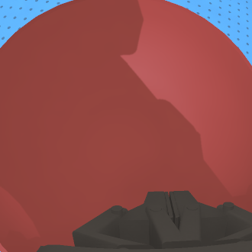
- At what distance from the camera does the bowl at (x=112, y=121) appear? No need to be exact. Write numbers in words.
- Fourteen centimetres
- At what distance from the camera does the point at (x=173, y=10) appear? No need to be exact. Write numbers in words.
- Eleven centimetres
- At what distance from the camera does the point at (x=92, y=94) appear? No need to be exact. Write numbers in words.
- Fourteen centimetres
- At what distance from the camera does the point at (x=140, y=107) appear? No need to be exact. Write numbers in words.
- Fourteen centimetres
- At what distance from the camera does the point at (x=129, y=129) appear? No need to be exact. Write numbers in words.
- Fourteen centimetres
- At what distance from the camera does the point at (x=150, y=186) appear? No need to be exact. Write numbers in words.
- Thirteen centimetres
